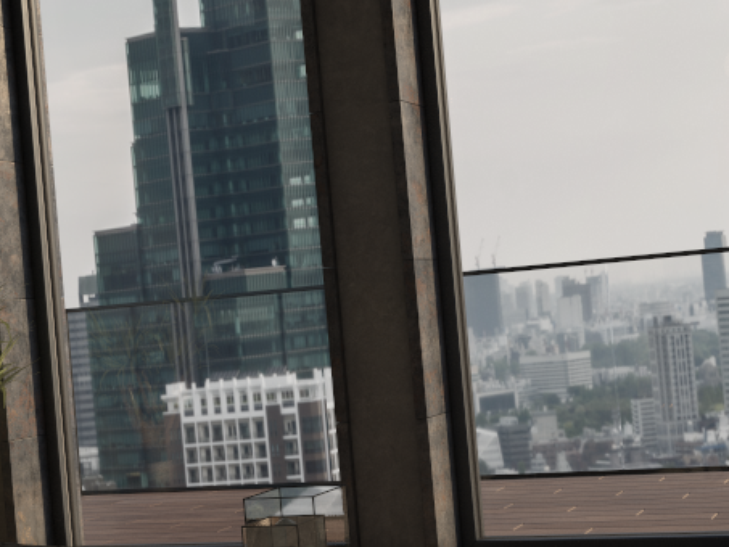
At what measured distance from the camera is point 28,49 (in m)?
6.38

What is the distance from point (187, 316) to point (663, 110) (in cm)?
219

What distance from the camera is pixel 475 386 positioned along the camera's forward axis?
18.3 feet

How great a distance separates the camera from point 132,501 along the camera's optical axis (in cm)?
621

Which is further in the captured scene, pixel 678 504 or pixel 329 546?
pixel 678 504

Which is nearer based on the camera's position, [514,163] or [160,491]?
[514,163]

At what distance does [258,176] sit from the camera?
595 cm

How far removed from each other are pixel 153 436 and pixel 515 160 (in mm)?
1996

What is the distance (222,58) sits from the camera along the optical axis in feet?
19.7

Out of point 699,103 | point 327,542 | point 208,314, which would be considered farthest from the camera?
point 208,314

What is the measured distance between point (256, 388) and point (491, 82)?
161cm

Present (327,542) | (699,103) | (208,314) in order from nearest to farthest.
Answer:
(327,542) < (699,103) < (208,314)

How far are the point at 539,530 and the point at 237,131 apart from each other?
206cm

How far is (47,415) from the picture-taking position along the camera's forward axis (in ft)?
20.8

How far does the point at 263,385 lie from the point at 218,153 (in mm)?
993

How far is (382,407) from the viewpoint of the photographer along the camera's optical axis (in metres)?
5.44

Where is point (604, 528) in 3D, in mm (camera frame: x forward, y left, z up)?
(5371, -915, -974)

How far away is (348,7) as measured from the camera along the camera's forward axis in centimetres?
548

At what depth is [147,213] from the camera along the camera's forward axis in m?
6.17

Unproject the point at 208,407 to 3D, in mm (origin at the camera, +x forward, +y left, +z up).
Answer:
(6055, 659, -571)

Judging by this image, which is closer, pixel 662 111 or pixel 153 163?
pixel 662 111

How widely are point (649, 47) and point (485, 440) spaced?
1.64 metres

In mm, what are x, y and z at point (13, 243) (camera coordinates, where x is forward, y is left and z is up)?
(6255, 1520, 128)
